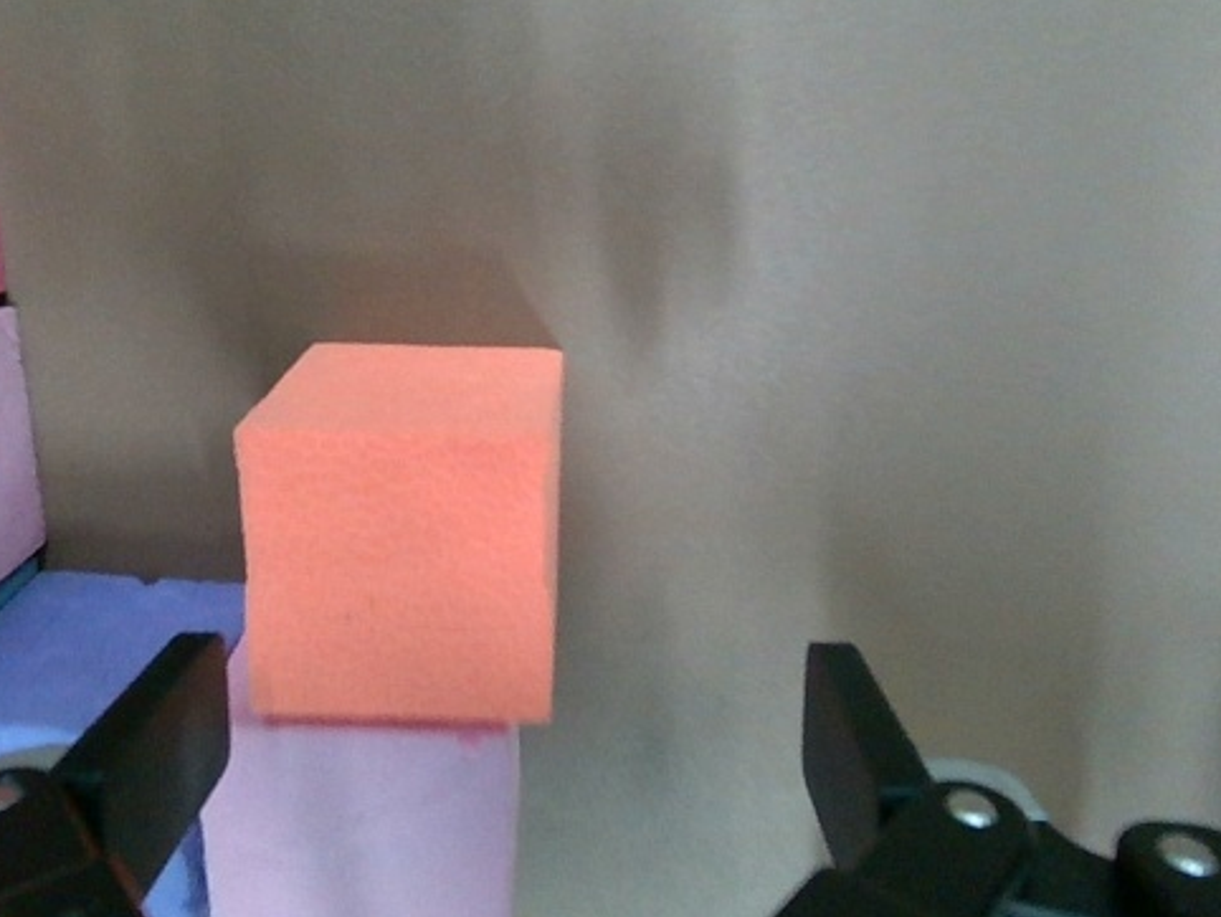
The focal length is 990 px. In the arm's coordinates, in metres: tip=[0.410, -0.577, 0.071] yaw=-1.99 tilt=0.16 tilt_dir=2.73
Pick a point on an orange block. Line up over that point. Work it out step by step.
Orange block: pixel (401, 464)
Going straight down, the gripper lands at: (522, 656)
Gap right in the picture ~ -0.019 m
Gap up in the picture ~ 0.037 m
Picture right, in the arm's axes = (cos(yaw), sin(yaw)) = (cos(-1.99), sin(-1.99)) = (-0.407, -0.913)
Picture up, in the arm's axes = (-sin(yaw), cos(yaw)) = (0.913, -0.407)
Move = gap right * picture right + gap up * picture up = -0.019 * (-0.407, -0.913) + 0.037 * (0.913, -0.407) = (0.042, 0.002) m
Goal = tip + move = (0.410, -0.577) + (0.042, 0.002) = (0.452, -0.575) m
Distance to move = sqrt(0.042**2 + 0.002**2) = 0.042 m
Lined up already (within 0.02 m)? 0.042 >= 0.02, so no
